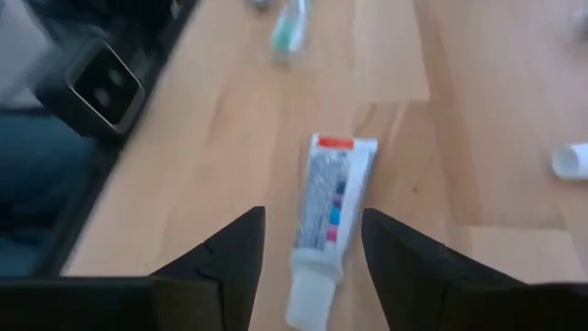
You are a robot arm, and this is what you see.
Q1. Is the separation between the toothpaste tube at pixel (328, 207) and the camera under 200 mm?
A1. Yep.

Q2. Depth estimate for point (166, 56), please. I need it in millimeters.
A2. Around 248 mm.

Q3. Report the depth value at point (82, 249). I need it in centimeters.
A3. Around 16.2 cm.

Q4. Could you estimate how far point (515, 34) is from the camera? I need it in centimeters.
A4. Around 19.6 cm.

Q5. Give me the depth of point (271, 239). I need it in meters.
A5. Around 0.147 m.

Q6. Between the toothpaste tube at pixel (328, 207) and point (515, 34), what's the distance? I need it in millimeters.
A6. Around 183 mm.

